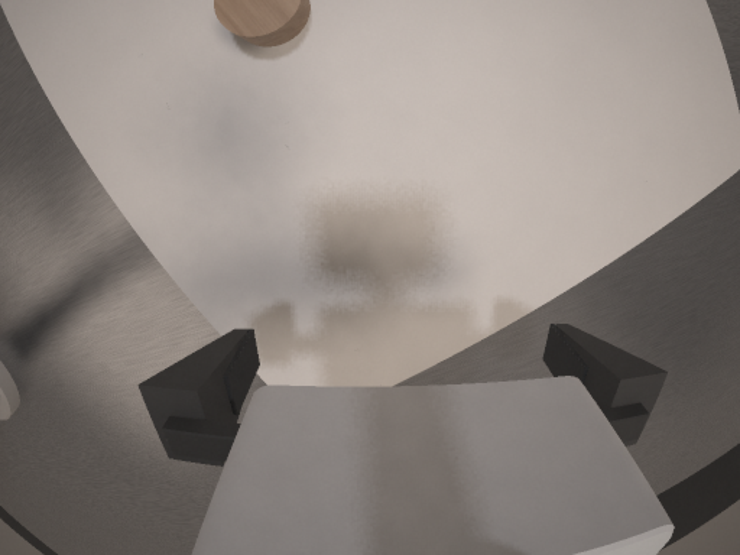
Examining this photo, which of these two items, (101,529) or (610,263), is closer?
(610,263)

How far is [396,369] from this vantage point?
0.777 feet

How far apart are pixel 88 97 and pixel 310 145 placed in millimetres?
134

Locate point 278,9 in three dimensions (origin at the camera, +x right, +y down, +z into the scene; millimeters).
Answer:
(-37, -108, 125)

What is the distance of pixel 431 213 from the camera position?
19.4 cm

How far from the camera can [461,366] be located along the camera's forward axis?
24.0cm

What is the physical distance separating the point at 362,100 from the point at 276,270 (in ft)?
0.329

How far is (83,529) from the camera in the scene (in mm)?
372

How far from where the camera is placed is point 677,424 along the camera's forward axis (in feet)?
0.974

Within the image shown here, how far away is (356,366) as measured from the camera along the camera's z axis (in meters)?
0.235

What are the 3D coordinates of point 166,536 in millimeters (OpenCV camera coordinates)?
(-252, 322, 352)

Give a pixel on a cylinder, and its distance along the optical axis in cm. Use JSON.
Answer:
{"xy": [263, 19], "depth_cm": 12.6}

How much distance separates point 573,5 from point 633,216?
0.428 ft

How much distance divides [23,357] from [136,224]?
20.0 centimetres

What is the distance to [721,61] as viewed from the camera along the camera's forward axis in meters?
0.150

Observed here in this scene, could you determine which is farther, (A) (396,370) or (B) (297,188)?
(A) (396,370)

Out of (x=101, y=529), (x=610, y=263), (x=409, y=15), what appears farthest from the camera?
(x=101, y=529)

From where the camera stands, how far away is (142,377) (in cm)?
23.8
